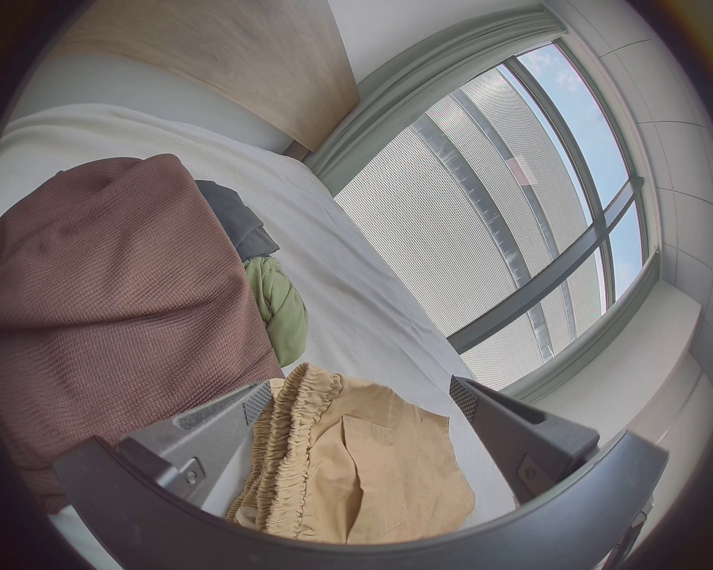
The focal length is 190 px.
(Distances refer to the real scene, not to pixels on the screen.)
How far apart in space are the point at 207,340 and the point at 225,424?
0.08 metres

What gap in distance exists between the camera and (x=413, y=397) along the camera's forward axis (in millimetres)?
373

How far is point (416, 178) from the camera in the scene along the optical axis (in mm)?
1011

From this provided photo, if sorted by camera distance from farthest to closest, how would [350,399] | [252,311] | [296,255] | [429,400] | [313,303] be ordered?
[429,400] → [296,255] → [313,303] → [252,311] → [350,399]

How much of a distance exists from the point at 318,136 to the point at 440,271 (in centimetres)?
107.3

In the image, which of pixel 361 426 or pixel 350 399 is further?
pixel 361 426

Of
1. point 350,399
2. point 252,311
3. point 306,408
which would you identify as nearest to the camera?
point 306,408

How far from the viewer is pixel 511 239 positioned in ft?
3.48

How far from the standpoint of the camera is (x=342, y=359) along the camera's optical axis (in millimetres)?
285

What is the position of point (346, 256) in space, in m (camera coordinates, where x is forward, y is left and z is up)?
(0.569, 0.029, 0.087)

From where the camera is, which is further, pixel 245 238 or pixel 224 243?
pixel 245 238

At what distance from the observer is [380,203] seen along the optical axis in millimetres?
1092

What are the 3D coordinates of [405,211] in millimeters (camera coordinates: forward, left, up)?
(1094, -293, 446)

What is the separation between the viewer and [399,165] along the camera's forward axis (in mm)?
993

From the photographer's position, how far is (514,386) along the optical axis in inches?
50.12

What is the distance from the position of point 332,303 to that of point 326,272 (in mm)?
80

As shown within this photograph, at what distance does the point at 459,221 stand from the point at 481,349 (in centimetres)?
95.4

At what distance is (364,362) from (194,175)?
42.5 centimetres

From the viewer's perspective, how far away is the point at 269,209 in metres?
0.36

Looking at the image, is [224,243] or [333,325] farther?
[333,325]

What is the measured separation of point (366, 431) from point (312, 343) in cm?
13.3

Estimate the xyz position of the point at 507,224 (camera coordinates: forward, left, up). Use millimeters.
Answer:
(1029, -990, 405)

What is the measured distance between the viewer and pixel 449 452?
328mm
